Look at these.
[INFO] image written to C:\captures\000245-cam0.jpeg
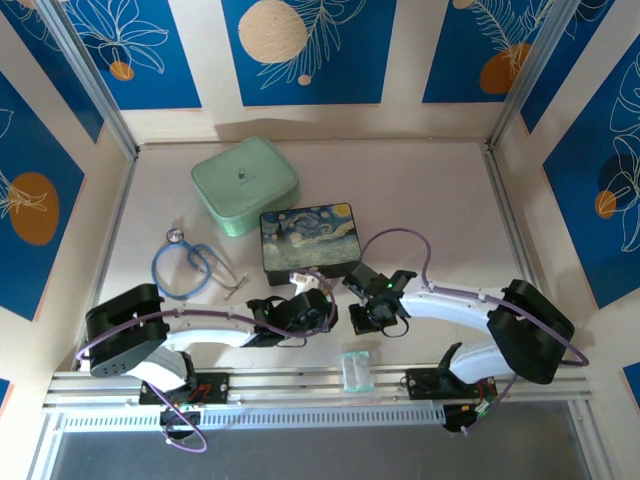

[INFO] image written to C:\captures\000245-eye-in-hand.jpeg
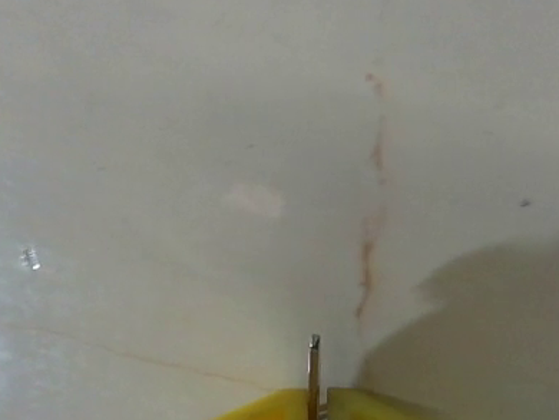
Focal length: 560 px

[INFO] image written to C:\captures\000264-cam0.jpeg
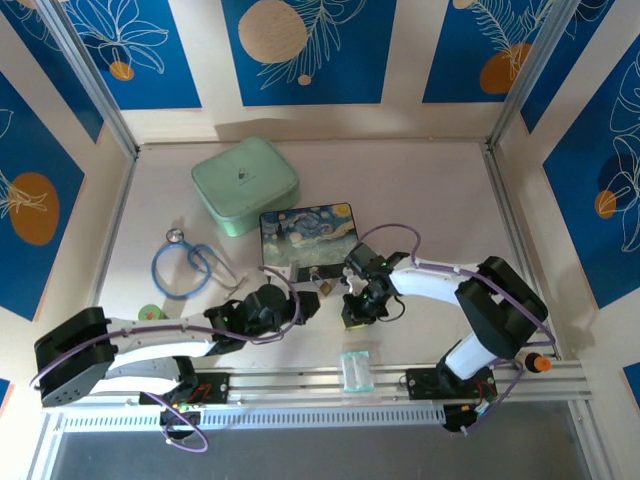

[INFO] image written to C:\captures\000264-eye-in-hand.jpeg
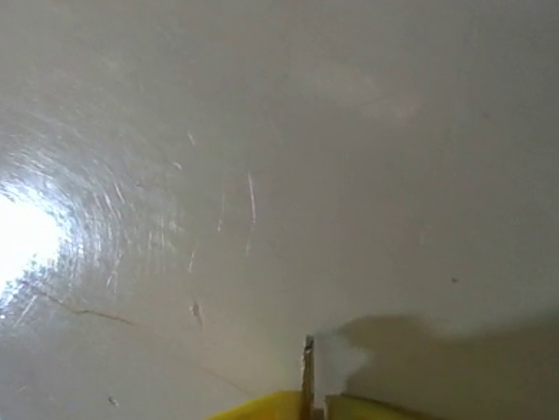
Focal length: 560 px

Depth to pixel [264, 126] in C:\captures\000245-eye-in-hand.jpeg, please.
around 3.2 in
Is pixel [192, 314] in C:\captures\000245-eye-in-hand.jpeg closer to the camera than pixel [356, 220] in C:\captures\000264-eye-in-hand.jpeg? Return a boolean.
false
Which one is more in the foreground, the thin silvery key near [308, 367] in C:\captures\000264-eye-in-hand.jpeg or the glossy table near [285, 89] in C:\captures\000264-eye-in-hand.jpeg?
the glossy table
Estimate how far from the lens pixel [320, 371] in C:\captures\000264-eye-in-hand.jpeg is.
around 3.5 in
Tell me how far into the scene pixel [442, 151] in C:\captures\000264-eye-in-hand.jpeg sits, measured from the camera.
around 2.4 in
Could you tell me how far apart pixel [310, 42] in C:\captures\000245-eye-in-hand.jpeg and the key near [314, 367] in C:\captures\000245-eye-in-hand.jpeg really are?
around 2.0 in
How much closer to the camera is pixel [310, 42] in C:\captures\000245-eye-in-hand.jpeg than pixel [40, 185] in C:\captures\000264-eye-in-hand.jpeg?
1.1 in
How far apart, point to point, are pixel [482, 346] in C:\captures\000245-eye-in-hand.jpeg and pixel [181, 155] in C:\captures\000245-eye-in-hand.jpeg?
around 2.1 in
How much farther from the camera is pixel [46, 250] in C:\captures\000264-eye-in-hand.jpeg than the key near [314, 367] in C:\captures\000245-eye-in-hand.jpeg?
0.9 in
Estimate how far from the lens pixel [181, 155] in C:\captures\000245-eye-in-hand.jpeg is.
around 3.4 in
